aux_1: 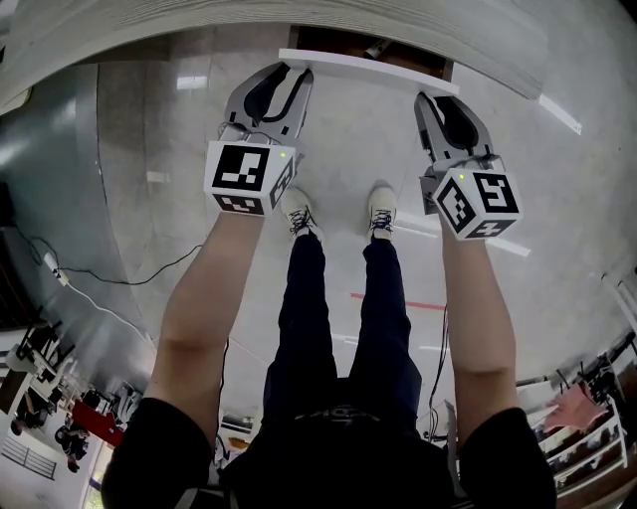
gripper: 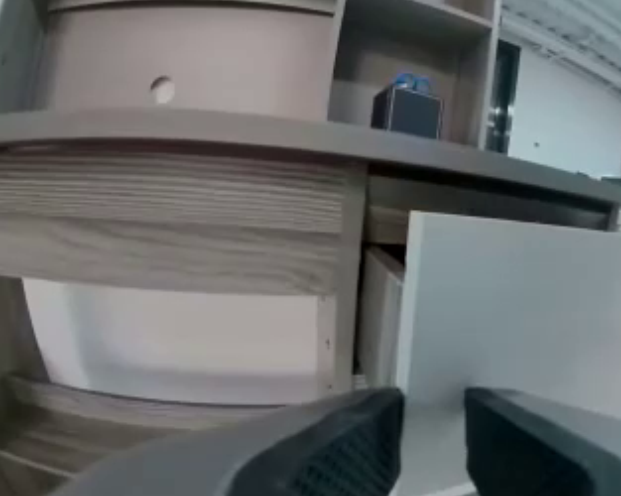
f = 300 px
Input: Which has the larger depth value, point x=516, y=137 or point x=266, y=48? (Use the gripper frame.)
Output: Point x=516, y=137
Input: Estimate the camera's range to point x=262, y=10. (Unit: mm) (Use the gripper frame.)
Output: About 365 millimeters
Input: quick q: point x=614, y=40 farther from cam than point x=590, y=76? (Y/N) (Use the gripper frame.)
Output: N
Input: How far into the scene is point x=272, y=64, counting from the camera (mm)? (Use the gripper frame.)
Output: About 387 millimeters
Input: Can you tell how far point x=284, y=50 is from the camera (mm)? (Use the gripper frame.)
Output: About 380 millimeters
